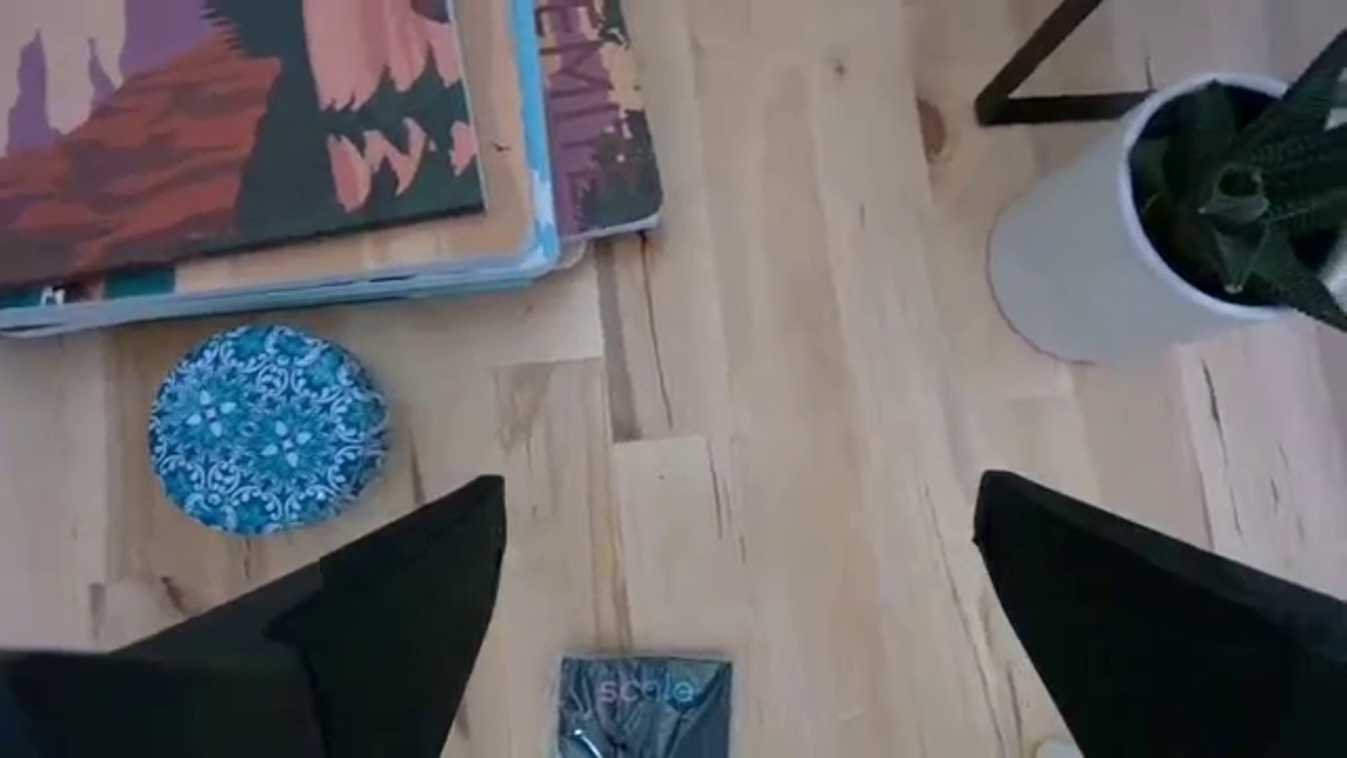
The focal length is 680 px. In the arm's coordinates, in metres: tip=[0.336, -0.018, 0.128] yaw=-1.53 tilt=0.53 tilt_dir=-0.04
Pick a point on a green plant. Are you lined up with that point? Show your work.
Green plant: at (1242, 158)
Going straight down, the gripper lands at: (687, 500)
Offset right in the image ≈ 0.145 m
Offset up in the image ≈ 0.091 m
Image right, in the arm's axes = (cos(yaw), sin(yaw)) = (cos(-1.53), sin(-1.53)) = (0.041, -0.999)
Image up, in the arm's axes = (-sin(yaw), cos(yaw)) = (0.999, 0.041)
Move = offset right × image right + offset up × image up = 0.145 × (0.041, -0.999) + 0.091 × (0.999, 0.041) = (0.097, -0.141) m
Goal = tip + move = (0.336, -0.018) + (0.097, -0.141) = (0.433, -0.159) m
Distance to move = √(0.097² + (-0.141)²) = 0.171 m
Lined up (within 0.02 m)? 0.171 ≥ 0.02, so no
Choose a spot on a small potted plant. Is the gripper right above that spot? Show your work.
Small potted plant: at (1171, 241)
Going straight down, the gripper lands at: (687, 500)
Offset right in the image ≈ 0.129 m
Offset up in the image ≈ 0.071 m
Image right, in the arm's axes = (cos(yaw), sin(yaw)) = (cos(-1.53), sin(-1.53)) = (0.041, -0.999)
Image up, in the arm's axes = (-sin(yaw), cos(yaw)) = (0.999, 0.041)
Move = offset right × image right + offset up × image up = 0.129 × (0.041, -0.999) + 0.071 × (0.999, 0.041) = (0.076, -0.126) m
Goal = tip + move = (0.336, -0.018) + (0.076, -0.126) = (0.412, -0.144) m
Distance to move = √(0.076² + (-0.126)²) = 0.147 m
Lined up (within 0.02 m)? 0.147 ≥ 0.02, so no
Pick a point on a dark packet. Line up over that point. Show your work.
Dark packet: at (642, 706)
Going straight down, the gripper lands at: (687, 500)
Offset right in the image ≈ -0.016 m
Offset up in the image ≈ -0.067 m
Image right, in the arm's axes = (cos(yaw), sin(yaw)) = (cos(-1.53), sin(-1.53)) = (0.041, -0.999)
Image up, in the arm's axes = (-sin(yaw), cos(yaw)) = (0.999, 0.041)
Move = offset right × image right + offset up × image up = -0.016 × (0.041, -0.999) + (-0.067) × (0.999, 0.041) = (-0.068, 0.013) m
Goal = tip + move = (0.336, -0.018) + (-0.068, 0.013) = (0.268, -0.005) m
Distance to move = √((-0.068)² + 0.013²) = 0.069 m
Lined up before the move (within 0.02 m)? 0.069 ≥ 0.02, so no
